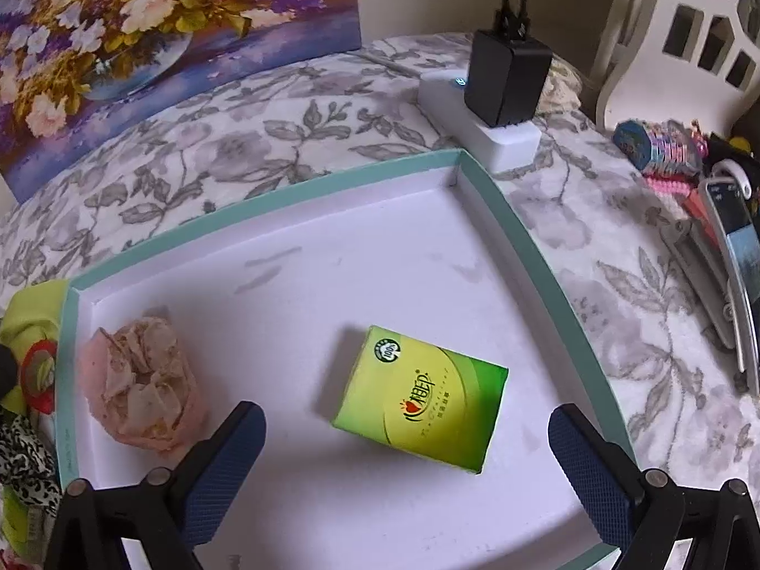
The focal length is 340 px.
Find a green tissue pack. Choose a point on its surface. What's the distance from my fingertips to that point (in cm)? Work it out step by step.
Where the fingertips would meet: pixel (406, 398), depth ~ 12.9 cm
Green tissue pack: pixel (423, 397), depth ~ 13.5 cm
Forward = object depth - fingertip depth = 13.5 - 12.9 = 0.6 cm
Right of the fingertips ~ 0.7 cm
Down from the fingertips ~ 0.1 cm
Distance = sqrt(forward**2 + right**2 + down**2) = sqrt(0.6**2 + 0.7**2 + 0.1**2) = 0.9 cm
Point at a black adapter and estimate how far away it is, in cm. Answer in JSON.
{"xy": [503, 92], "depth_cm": 18.3}
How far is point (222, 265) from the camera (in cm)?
19.1
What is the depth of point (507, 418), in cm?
15.5
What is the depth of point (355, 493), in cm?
13.9
